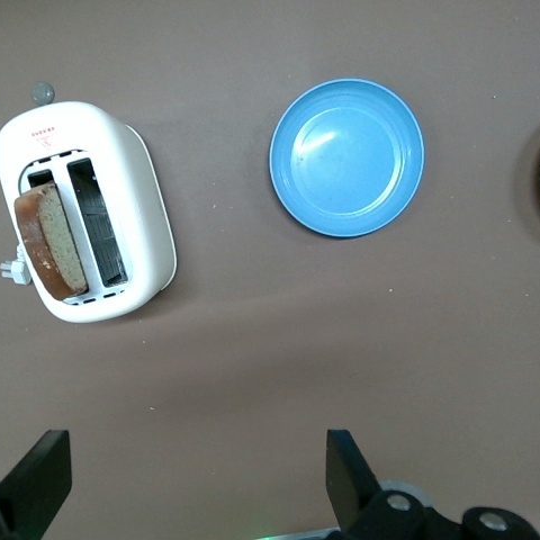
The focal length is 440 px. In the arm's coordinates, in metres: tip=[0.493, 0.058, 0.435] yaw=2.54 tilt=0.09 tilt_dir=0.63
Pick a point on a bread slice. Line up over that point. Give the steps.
Bread slice: pixel (50, 246)
Going straight down, the gripper lands at: (229, 264)
Gap right in the image ≈ -0.149 m
Gap up in the image ≈ 0.051 m
Image right, in the arm's axes = (cos(yaw), sin(yaw)) = (cos(2.54), sin(2.54)) = (-0.824, 0.566)
Image up, in the arm's axes = (-sin(yaw), cos(yaw)) = (-0.566, -0.824)
Move = gap right × image right + gap up × image up = -0.149 × (-0.824, 0.566) + 0.051 × (-0.566, -0.824) = (0.094, -0.126) m
New position = tip + move = (0.493, 0.058) + (0.094, -0.126) = (0.587, -0.068) m
Distance to move = √(0.094² + (-0.126)²) = 0.157 m
Already lined up (within 0.02 m)? 0.157 ≥ 0.02, so no
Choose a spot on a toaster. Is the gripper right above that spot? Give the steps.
Toaster: pixel (70, 145)
Going straight down, the gripper lands at: (229, 264)
Gap right in the image ≈ -0.150 m
Gap up in the image ≈ 0.143 m
Image right, in the arm's axes = (cos(yaw), sin(yaw)) = (cos(2.54), sin(2.54)) = (-0.824, 0.566)
Image up, in the arm's axes = (-sin(yaw), cos(yaw)) = (-0.566, -0.824)
Move = gap right × image right + gap up × image up = -0.150 × (-0.824, 0.566) + 0.143 × (-0.566, -0.824) = (0.043, -0.203) m
New position = tip + move = (0.493, 0.058) + (0.043, -0.203) = (0.536, -0.145) m
Distance to move = √(0.043² + (-0.203)²) = 0.208 m
Lined up (within 0.02 m)? 0.208 ≥ 0.02, so no
